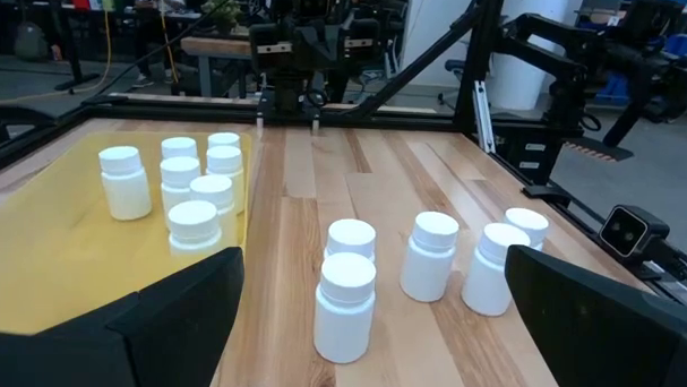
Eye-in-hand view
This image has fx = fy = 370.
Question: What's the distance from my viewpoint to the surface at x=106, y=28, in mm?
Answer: That's 3522 mm.

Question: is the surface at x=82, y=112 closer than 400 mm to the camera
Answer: no

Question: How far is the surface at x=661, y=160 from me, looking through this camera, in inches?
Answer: Looks like 120.7 in.

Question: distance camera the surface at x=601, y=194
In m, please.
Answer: 2.379 m.

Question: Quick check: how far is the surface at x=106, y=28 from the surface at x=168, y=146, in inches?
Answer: Looks like 159.7 in.

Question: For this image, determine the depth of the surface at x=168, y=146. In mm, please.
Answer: Depth: 392 mm.

